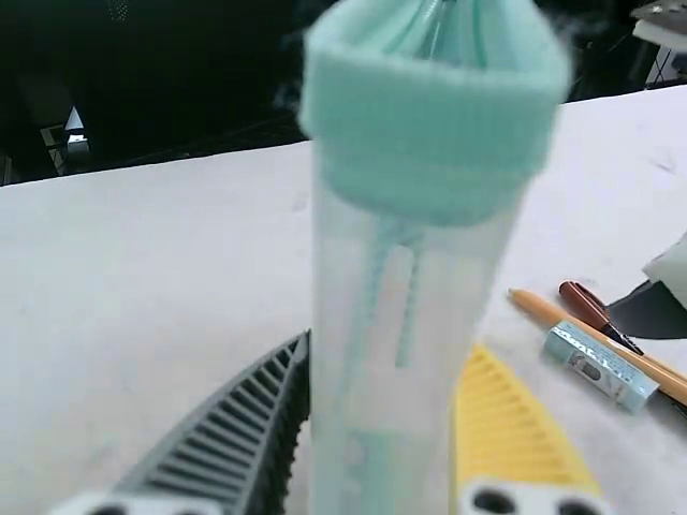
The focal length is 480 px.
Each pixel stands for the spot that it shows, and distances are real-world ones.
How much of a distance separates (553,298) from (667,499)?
0.139m

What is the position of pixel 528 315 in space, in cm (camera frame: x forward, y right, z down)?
(32.6, 12.5, 3.9)

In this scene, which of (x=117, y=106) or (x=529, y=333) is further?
(x=117, y=106)

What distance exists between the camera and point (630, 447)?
0.254 m

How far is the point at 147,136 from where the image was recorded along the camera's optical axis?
71.9cm

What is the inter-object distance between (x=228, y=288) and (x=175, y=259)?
0.057 metres

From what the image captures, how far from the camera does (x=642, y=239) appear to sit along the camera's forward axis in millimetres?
392

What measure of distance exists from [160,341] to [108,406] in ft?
0.162

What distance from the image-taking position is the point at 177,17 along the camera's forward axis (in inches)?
23.65

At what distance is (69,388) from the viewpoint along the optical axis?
283 mm

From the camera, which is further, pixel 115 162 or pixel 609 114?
pixel 115 162

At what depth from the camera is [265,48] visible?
0.674 metres

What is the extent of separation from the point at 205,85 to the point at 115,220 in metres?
0.341

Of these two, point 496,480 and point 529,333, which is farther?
point 529,333

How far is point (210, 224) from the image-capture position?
1.334 feet

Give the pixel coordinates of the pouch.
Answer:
(419, 215)

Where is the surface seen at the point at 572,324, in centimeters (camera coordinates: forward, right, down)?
(30.6, 14.4, 4.2)

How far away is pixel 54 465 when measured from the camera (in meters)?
0.248
